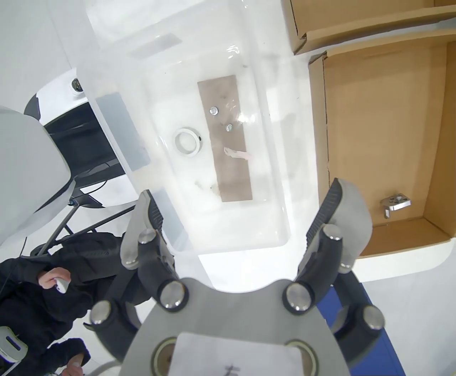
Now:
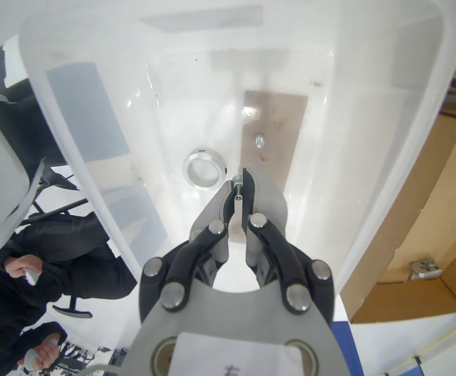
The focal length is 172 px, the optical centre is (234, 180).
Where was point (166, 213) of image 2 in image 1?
[168, 183]
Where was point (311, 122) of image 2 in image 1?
[243, 91]
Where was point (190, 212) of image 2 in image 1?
[184, 179]
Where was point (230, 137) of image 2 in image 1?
[197, 114]
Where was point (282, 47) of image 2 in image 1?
[210, 52]
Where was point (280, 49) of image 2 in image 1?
[210, 53]
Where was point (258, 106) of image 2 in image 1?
[207, 89]
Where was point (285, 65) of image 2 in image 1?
[215, 61]
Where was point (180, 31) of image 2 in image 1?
[154, 58]
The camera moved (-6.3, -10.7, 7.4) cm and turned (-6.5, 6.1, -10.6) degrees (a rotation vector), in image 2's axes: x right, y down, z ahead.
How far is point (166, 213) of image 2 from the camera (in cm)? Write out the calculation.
In image 1: (168, 183)
Lens distortion: small
With the camera's turn undone = (168, 183) rotated by (6.5, -6.1, 10.6) degrees = (148, 149)
Parallax in y = 149 - 213 = -64 px
Pixels from centre = 149 - 180 = -31 px
Depth = (focal length * move down - pixels from centre * move ahead) / parallax = (172 * (-10.7) - (-31) * 7.4) / (-64) = (-1840.4 - (-229.4)) / (-64) = -1611 / (-64) = 25.2 cm
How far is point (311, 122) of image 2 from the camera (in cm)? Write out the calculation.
In image 1: (243, 91)
Lens distortion: small
With the camera's turn undone = (243, 91) rotated by (6.5, -6.1, 10.6) degrees = (244, 67)
Parallax in x = 244 - 311 = -67 px
Pixels from centre = 244 - 234 = 10 px
Depth = (focal length * move right - pixels from centre * move ahead) / parallax = (172 * (-6.3) - 10 * 7.4) / (-67) = (-1083.6 - 74) / (-67) = -1157.6 / (-67) = 17.3 cm
